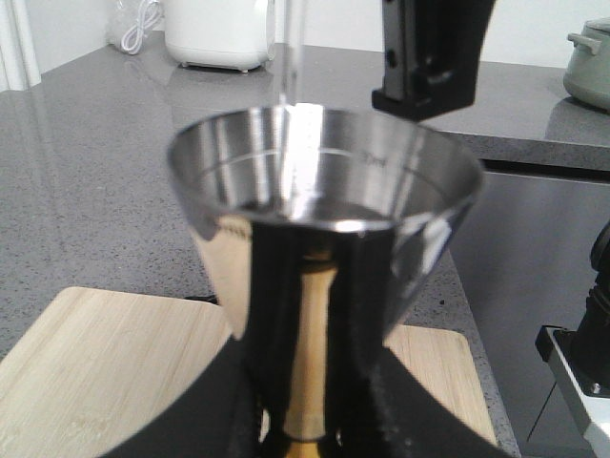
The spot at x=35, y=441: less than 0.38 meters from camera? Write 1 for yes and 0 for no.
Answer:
1
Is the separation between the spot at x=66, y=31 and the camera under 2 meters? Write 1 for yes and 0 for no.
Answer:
1
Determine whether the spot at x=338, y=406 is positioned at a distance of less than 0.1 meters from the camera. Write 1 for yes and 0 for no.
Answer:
1
